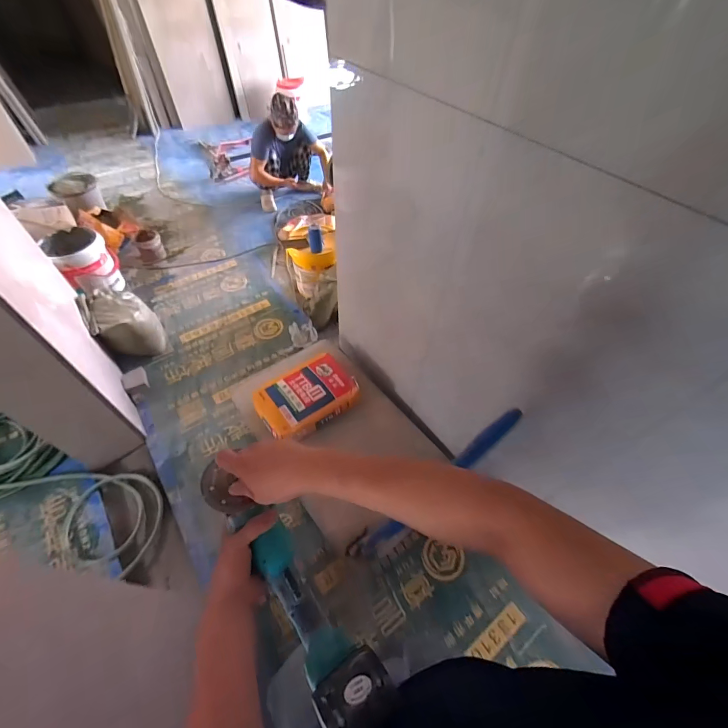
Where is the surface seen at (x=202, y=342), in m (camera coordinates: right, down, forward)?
(-0.901, -0.121, 1.971)

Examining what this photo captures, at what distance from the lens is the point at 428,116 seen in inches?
76.11

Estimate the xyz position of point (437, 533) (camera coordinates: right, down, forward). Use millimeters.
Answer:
(80, 185, 385)

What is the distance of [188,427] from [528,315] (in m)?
1.506

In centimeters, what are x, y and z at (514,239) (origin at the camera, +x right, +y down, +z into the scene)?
(45.9, -38.1, 108.0)

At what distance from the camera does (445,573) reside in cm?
133.6

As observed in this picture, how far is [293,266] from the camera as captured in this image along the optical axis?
83.88 inches

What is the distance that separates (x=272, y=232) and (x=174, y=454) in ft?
5.398

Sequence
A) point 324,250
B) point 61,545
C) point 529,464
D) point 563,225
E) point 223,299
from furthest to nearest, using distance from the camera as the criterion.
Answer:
point 223,299 > point 324,250 > point 61,545 > point 563,225 > point 529,464

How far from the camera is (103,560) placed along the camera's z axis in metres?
1.328

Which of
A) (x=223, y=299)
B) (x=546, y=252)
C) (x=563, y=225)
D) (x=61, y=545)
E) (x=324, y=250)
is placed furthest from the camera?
(x=223, y=299)

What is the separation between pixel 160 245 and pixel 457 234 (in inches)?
76.69

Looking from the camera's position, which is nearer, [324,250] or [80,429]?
[80,429]

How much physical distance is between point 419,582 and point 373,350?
0.980 m

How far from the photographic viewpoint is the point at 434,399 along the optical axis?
1534mm

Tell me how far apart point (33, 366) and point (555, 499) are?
5.937 ft

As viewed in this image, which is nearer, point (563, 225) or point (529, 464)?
point (529, 464)

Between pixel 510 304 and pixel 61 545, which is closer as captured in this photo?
pixel 510 304

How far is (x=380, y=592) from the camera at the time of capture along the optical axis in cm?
128.8

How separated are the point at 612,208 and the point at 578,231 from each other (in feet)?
0.320

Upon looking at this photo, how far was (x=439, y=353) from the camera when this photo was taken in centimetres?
144.5

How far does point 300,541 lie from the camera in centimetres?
136.1

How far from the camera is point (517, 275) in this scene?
110.2 cm
